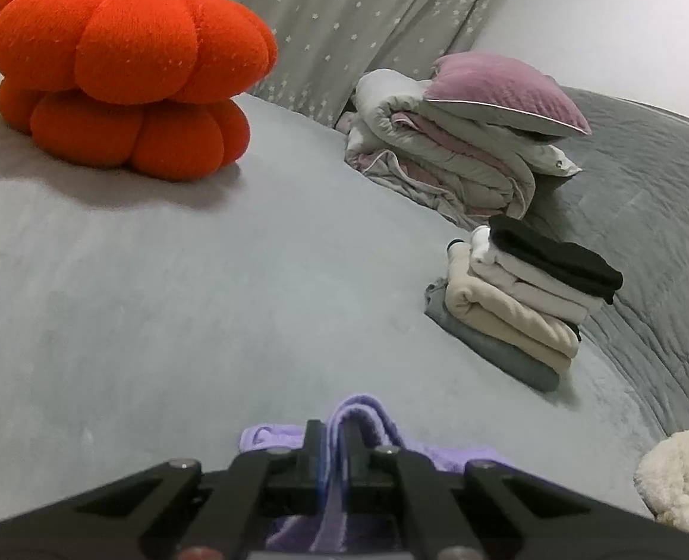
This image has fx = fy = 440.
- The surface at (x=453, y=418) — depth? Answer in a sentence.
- That's 378mm.
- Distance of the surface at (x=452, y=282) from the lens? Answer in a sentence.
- The depth is 544mm.
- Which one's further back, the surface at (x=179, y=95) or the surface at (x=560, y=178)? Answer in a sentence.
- The surface at (x=560, y=178) is farther.
